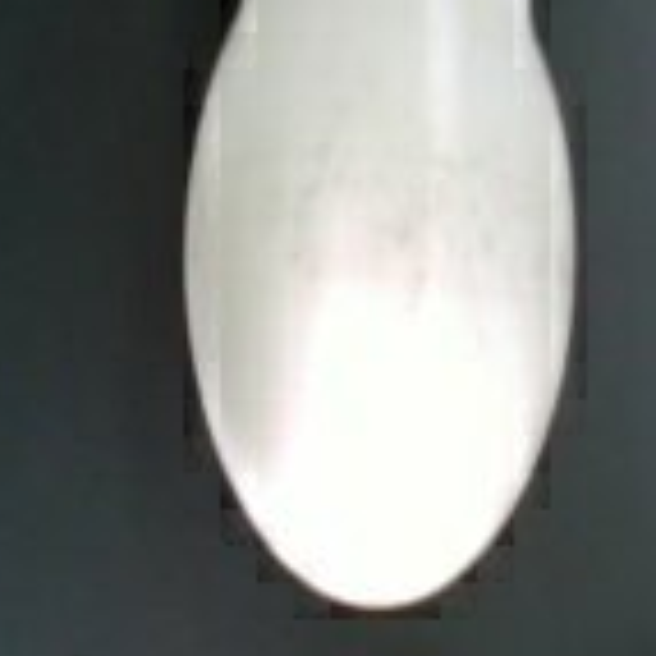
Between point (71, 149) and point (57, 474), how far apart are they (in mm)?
36

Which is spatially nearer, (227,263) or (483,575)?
(227,263)

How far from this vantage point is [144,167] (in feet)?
0.48

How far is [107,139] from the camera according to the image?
0.475ft

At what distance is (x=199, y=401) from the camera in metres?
0.15

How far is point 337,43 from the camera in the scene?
0.09 meters

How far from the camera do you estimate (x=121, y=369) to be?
0.484 ft

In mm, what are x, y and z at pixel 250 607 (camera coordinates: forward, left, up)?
(150, 16, -33)

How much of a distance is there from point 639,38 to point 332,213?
0.289 ft

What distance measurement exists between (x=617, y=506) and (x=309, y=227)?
0.09 m

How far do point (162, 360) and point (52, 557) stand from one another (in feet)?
0.10

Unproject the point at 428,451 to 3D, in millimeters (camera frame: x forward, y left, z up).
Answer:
(92, -13, -9)

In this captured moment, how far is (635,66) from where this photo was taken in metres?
0.14

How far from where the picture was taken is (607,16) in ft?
0.47

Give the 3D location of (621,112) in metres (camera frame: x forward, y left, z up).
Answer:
(0.146, -0.060, 0.025)

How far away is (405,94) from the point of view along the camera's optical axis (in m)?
0.09

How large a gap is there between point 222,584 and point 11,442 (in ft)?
0.14

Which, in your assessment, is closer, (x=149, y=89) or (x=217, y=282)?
(x=217, y=282)

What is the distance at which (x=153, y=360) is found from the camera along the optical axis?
147mm

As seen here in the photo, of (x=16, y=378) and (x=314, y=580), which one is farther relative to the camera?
(x=16, y=378)
